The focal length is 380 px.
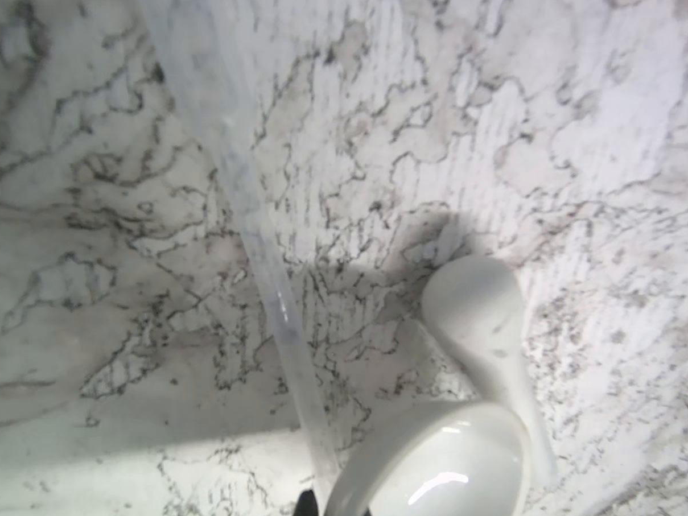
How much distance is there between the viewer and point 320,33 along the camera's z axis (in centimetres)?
8.6

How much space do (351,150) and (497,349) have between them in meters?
0.058

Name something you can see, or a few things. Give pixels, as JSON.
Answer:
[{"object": "thin clear rod", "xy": [278, 299]}, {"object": "small white mortar bowl", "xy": [445, 507]}]

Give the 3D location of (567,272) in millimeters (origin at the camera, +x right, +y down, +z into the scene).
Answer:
(71, 5, 126)

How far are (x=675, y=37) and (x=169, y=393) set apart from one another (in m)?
0.163

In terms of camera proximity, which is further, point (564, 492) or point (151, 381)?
point (564, 492)

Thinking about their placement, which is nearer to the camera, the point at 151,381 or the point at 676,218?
the point at 151,381

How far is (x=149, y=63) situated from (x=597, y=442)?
0.196m

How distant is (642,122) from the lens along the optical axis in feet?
0.387

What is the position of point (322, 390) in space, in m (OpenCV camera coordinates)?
(-0.006, 0.037, 0.110)

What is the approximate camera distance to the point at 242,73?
0.083m

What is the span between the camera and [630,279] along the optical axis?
135 mm

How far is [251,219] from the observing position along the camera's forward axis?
9.1 centimetres

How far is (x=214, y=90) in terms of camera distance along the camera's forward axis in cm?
8.2

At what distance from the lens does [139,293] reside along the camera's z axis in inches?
3.44

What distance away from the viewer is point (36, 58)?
0.235 feet

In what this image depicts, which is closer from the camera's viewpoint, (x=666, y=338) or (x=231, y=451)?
(x=231, y=451)

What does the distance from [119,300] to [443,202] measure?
0.085 m
